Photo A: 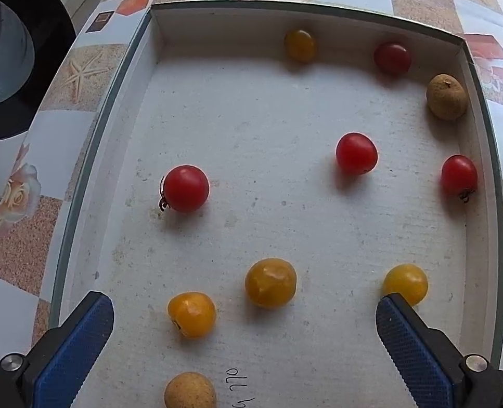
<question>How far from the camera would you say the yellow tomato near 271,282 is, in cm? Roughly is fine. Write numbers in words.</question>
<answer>thirteen centimetres</answer>
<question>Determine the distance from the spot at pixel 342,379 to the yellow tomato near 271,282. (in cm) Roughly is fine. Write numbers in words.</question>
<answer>six centimetres</answer>
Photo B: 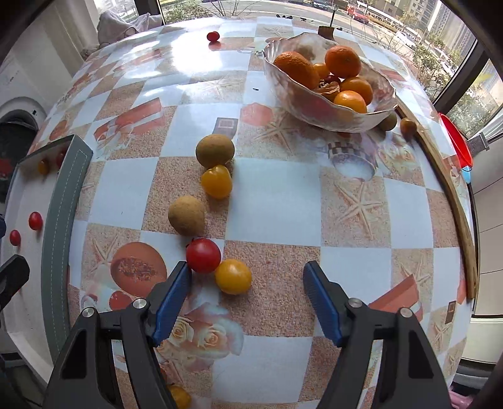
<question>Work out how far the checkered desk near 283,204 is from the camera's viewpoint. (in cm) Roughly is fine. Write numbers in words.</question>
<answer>thirteen centimetres</answer>
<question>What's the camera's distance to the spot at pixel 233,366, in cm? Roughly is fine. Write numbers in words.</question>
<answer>ten centimetres</answer>
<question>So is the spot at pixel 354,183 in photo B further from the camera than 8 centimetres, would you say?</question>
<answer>yes</answer>
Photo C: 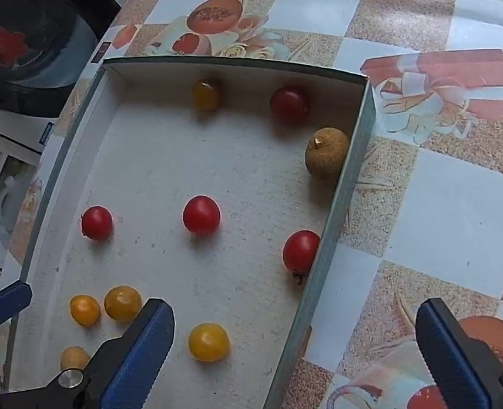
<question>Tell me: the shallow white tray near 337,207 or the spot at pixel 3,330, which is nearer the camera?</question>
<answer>the shallow white tray near 337,207</answer>
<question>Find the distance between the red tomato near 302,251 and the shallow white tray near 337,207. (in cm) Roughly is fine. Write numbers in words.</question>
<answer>three centimetres</answer>
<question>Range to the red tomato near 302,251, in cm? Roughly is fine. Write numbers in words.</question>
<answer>seventeen centimetres</answer>
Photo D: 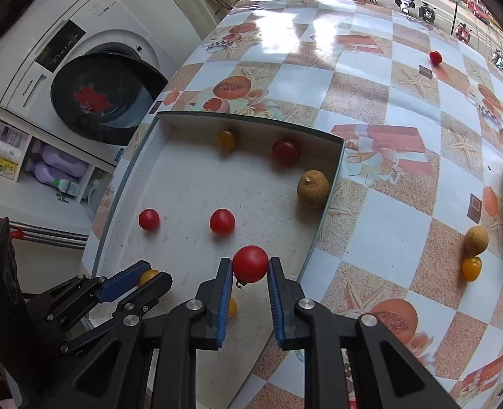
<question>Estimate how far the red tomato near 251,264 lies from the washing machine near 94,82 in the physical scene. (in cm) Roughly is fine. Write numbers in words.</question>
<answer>sixty-four centimetres</answer>
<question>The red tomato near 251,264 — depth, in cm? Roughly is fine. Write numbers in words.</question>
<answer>eleven centimetres</answer>
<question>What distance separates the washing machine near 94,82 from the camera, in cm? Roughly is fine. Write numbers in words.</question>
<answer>thirty-nine centimetres</answer>
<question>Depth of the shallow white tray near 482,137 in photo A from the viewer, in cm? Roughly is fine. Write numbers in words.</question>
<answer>fourteen centimetres</answer>
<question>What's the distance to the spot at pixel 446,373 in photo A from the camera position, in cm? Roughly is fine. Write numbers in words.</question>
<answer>six centimetres</answer>
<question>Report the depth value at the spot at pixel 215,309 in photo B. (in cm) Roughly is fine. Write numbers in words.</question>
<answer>twelve centimetres</answer>
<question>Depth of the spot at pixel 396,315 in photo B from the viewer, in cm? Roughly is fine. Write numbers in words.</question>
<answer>six centimetres</answer>
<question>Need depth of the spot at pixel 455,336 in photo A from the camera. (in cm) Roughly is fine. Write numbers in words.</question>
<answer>fourteen centimetres</answer>
